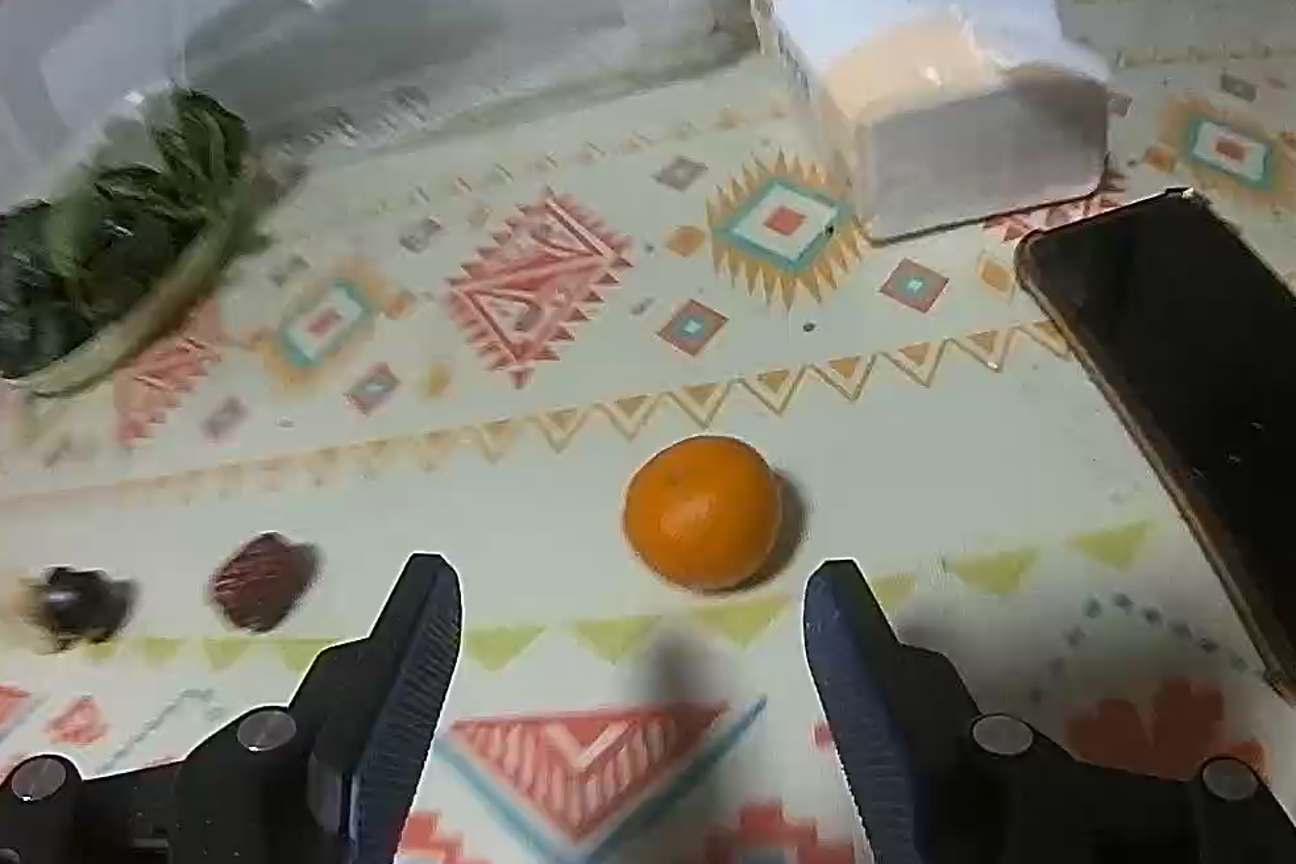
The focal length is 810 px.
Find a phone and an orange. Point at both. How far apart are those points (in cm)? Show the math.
Phone: at (1253, 439), depth ~ 15.7 cm
Orange: at (702, 514), depth ~ 17.5 cm
Offset across the image ~ 14.0 cm
Depth offset = 17.5 - 15.7 = 1.8 cm
Straight-line distance = sqrt(offset across the image**2 + depth offset**2) = sqrt(14.0**2 + 1.8**2) = 14.1 cm
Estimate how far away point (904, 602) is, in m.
0.18
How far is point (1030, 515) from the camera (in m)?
0.18
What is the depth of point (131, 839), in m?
0.06
